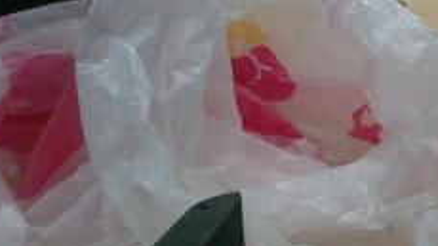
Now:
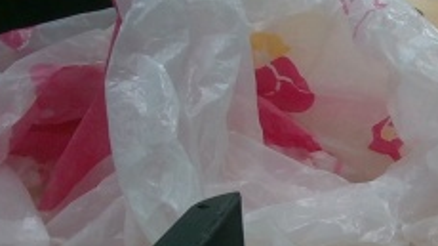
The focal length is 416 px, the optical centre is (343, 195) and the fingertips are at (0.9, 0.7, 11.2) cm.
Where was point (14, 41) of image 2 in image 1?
out of view
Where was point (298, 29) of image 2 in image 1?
[275, 17]
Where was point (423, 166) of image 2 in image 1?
[400, 148]
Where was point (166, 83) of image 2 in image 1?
[137, 65]
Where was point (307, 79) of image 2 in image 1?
[287, 67]
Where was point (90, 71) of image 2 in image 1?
[65, 59]
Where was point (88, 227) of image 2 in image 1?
[66, 214]
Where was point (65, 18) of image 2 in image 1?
[40, 6]
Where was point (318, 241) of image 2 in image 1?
[297, 223]
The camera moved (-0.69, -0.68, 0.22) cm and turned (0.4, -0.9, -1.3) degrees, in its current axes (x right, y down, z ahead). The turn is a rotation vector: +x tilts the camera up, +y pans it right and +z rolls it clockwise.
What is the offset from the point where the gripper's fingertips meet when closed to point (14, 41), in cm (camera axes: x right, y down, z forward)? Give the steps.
Same point in image 1: out of view, so can't triangulate
Depth ≈ 18.2 cm
Right of the camera ≈ -14.6 cm
Down from the camera ≈ -6.9 cm
From the fingertips = (right, down, depth) - fingertips = (-14.6, -6.9, 18.2) - (0.9, 0.7, 11.2) = (-15.5, -7.6, 7.0) cm
Would the fingertips close on that exact spot? no
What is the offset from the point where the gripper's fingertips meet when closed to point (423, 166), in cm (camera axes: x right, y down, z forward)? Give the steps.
Same point in image 1: (400, 148)
Lens distortion: small
With the camera's turn undone = (400, 148) rotated by (-0.4, 0.9, 1.3) degrees = (408, 152)
Disparity in x = 408 - 423 = -15 px
Pixels from centre = 408 - 343 = 65 px
Depth = (focal length · move right - pixels from centre · move ahead) / disparity = (416 · (-0.69) - 65 · 0.22) / (-15) = (-287.04 - 14.3) / (-15) = -301.34 / (-15) = 20.1 cm
Right of the camera = (x - centre x) · depth / focal length = (423 - 343) · 20.1 / 416 = 3.9 cm
Down from the camera = (y - centre y) · depth / focal length = (166 - 195) · 20.1 / 416 = -1.4 cm
From the fingertips = (right, down, depth) - fingertips = (3.9, -1.4, 20.1) - (0.9, 0.7, 11.2) = (3.0, -2.1, 8.9) cm
Would the fingertips close on that exact spot? no
